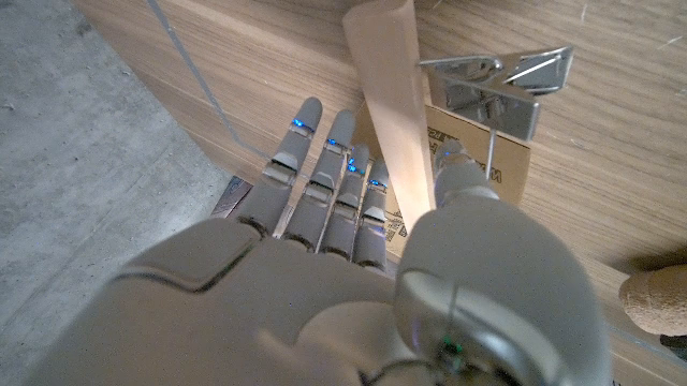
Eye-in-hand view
For the point at 467,18 versus the point at 140,65, the deeper object is the point at 140,65.
From the look of it, the point at 560,203 is 19.4 centimetres from the camera.
The depth at the point at 247,29 is 19.7 centimetres.
Going straight from the point at 247,29 to the point at 87,254 covers 63.5 centimetres.
The extra depth of the point at 87,254 over the point at 298,100 is 28.8 centimetres.
From the lens, the point at 134,78 is about 35.9 centimetres away.
